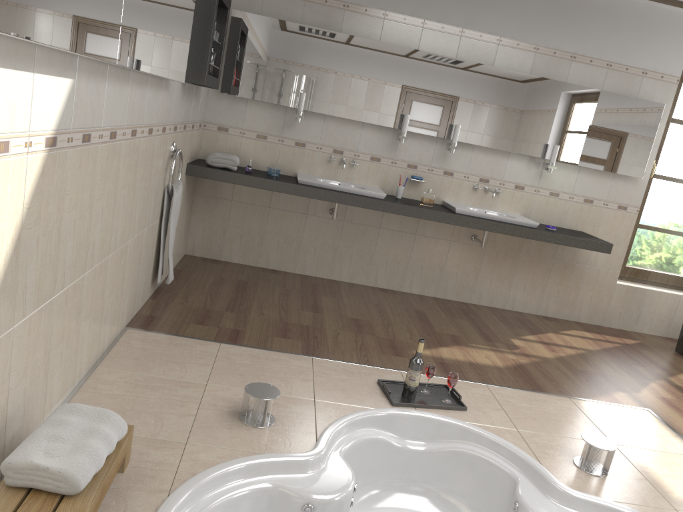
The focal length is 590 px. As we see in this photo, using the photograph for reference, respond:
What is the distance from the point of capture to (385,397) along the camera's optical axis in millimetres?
2925

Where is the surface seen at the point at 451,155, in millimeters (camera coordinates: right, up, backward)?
(884, 809, -4738)

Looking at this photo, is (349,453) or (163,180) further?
(163,180)

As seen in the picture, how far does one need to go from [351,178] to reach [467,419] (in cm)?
240

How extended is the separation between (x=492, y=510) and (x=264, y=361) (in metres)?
1.29

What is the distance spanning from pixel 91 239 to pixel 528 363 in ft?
9.10

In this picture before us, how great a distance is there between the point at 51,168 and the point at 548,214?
406cm

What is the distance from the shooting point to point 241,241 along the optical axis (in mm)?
4782

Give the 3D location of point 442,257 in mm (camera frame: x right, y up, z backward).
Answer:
(842, -8, -4929)

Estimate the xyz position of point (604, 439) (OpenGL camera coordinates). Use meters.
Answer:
(1.18, -0.82, -2.65)

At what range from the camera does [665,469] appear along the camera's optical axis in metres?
2.77

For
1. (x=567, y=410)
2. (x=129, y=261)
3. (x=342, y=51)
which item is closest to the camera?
(x=129, y=261)

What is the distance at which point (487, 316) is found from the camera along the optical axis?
4.75 meters

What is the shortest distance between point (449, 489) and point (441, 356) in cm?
101

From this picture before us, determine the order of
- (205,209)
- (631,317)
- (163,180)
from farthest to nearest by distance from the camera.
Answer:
(631,317), (205,209), (163,180)

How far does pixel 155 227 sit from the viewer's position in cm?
346

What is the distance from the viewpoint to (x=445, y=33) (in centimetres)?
452

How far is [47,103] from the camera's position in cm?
168

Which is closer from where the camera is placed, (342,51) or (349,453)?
(349,453)

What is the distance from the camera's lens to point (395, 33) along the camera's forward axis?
449 centimetres

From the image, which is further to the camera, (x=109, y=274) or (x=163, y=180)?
(x=163, y=180)

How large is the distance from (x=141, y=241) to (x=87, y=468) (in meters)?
1.69

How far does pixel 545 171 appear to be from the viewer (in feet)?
15.8
